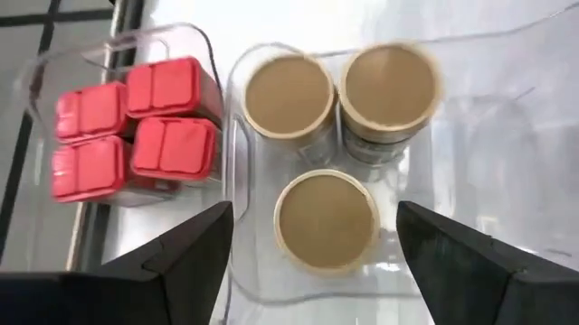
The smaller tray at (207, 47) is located 0.292 m from the end effector's fingertips.
